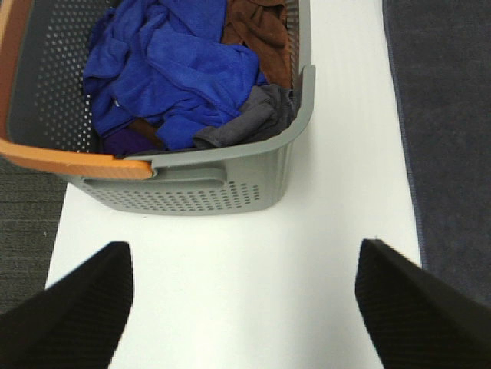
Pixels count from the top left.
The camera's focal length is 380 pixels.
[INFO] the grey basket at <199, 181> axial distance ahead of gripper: 19.6 centimetres
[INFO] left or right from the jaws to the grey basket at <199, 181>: left
